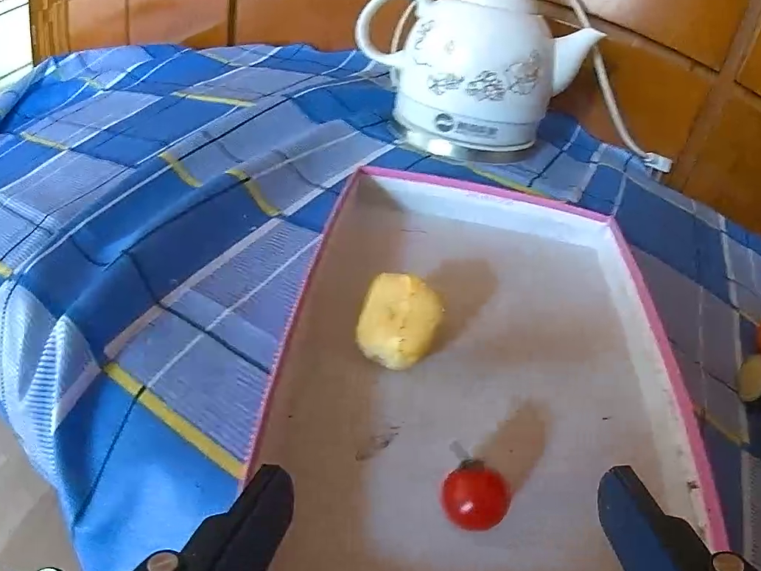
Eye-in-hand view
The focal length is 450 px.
depth of the red tomato
Round it. Write numbers in words.
Fifteen centimetres.
For this image, determine the depth of the white electric kettle. Round it. Write numbers in words.
Thirty-three centimetres.
